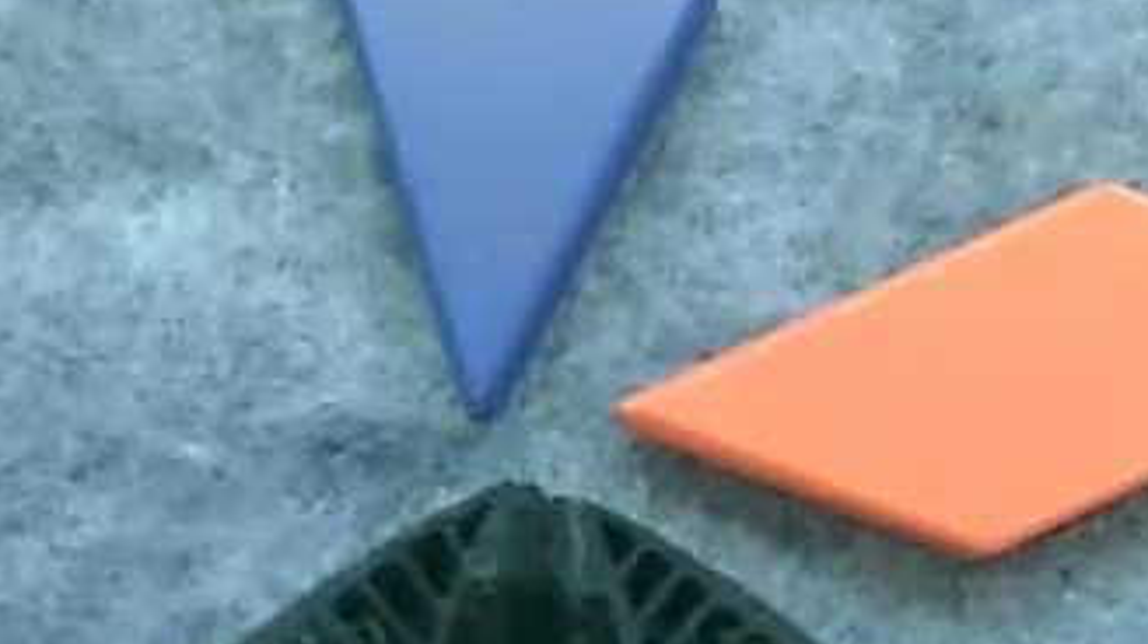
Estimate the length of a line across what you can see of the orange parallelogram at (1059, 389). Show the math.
Actual size ≈ 2.5 cm
Endpoints: (988, 233), (1112, 503)
Size in the image = √((1112 - 988)² + (503 - 233)²) = 297 px
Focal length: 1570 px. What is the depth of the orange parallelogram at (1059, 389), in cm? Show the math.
Depth = focal length × actual size / size in the image = 1570 × 2.5 / 297 = 13.2 cm
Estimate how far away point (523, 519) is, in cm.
12.2
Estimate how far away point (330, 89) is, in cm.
15.1
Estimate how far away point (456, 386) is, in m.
0.144
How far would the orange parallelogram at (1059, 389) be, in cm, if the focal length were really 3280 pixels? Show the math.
Depth = focal length × actual size / size in the image = 3280 × 2.5 / 297 = 27.6 cm
